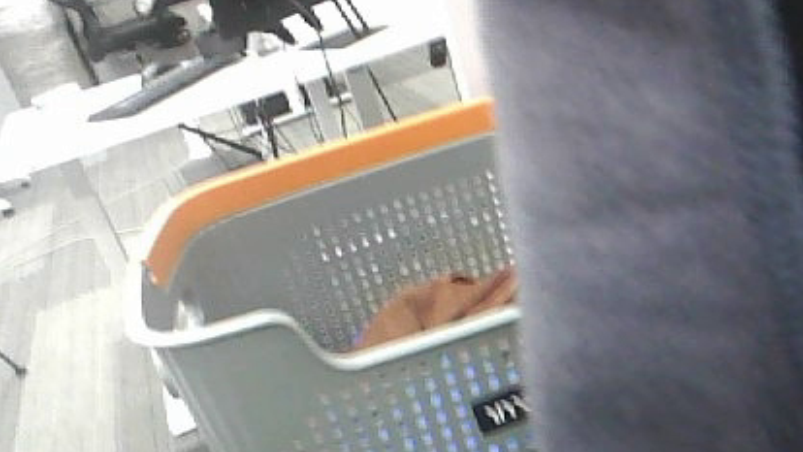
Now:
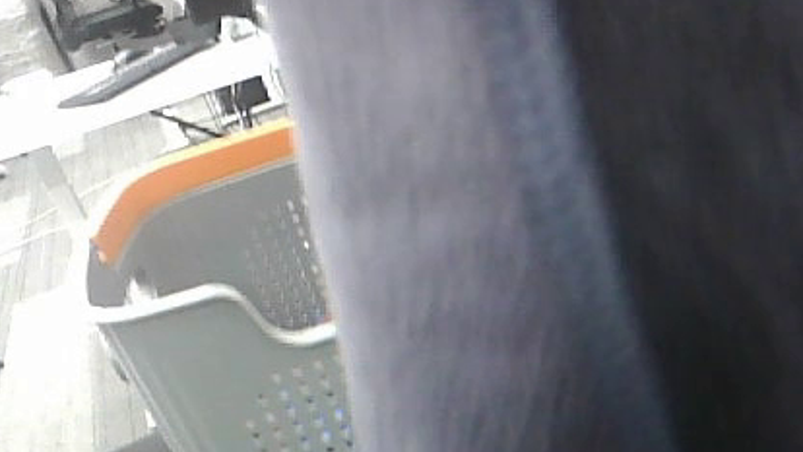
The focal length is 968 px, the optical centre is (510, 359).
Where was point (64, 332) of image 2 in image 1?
[87, 340]
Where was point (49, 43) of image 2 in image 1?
[74, 54]
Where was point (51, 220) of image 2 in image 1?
[75, 229]
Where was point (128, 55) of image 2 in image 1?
[157, 68]
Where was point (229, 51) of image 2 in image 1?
[257, 65]
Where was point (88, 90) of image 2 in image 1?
[117, 103]
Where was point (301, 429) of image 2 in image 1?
[347, 448]
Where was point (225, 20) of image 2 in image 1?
[252, 35]
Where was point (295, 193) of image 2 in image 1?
[338, 213]
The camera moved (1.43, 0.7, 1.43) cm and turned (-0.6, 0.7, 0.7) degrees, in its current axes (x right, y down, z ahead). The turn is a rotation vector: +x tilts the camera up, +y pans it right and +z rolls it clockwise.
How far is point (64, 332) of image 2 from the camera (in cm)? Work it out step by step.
Match in image 1: (87, 340)
Lens distortion: small
Corrected for the turn = (87, 340) rotated by (0.6, -0.7, -0.7) degrees = (72, 335)
Shift in x = 72 - 64 = 8 px, too small to triangulate
Depth by eye ≈ 275.5 cm
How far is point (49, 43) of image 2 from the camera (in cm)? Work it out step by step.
Match in image 1: (74, 54)
Lens distortion: small
Corrected for the turn = (74, 54) rotated by (0.6, -0.7, -0.7) degrees = (54, 47)
Shift in x = 54 - 49 = 5 px, too small to triangulate
Depth by eye ≈ 486.4 cm
